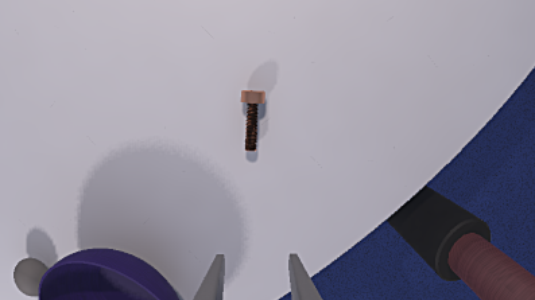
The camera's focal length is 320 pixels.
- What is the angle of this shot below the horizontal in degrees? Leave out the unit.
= 79
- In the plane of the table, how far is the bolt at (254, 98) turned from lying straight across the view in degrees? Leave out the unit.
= 87
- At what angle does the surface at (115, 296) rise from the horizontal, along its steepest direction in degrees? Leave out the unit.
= 1
